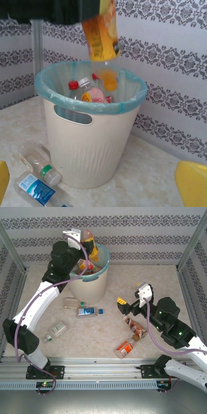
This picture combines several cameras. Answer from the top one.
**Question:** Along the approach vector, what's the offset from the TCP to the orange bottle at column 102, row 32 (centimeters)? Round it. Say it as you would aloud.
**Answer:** twenty-five centimetres

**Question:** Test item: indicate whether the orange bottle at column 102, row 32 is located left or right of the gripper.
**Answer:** right

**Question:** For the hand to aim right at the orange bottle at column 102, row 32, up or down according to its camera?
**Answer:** up

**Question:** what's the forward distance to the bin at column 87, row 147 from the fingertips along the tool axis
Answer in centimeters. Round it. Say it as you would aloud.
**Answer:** twenty-four centimetres

